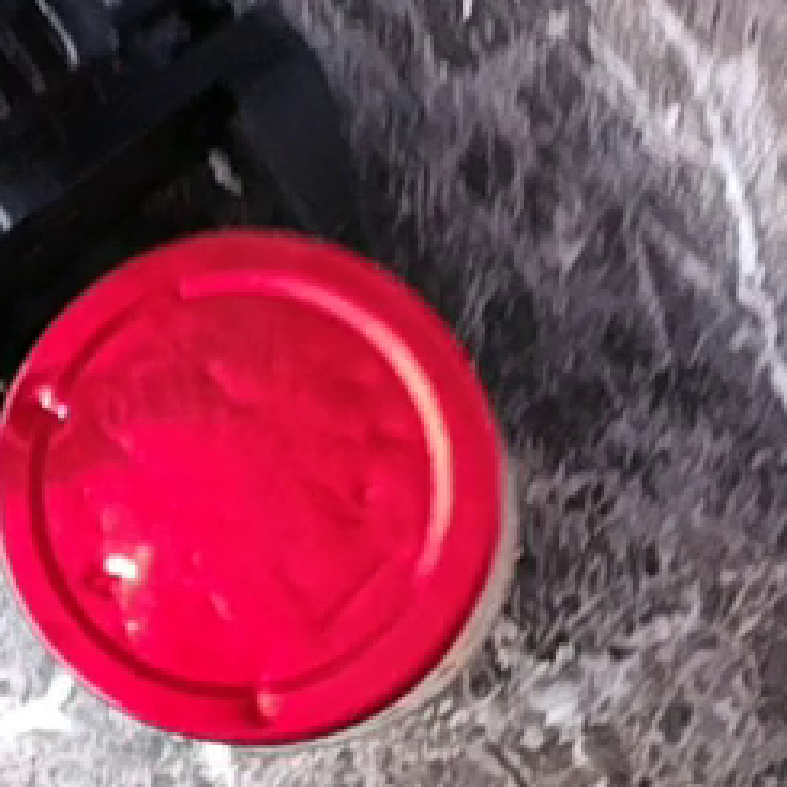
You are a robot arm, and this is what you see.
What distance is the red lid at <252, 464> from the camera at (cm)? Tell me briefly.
About 12.9 centimeters.

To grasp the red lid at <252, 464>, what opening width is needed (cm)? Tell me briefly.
Something like 6.1 centimeters.

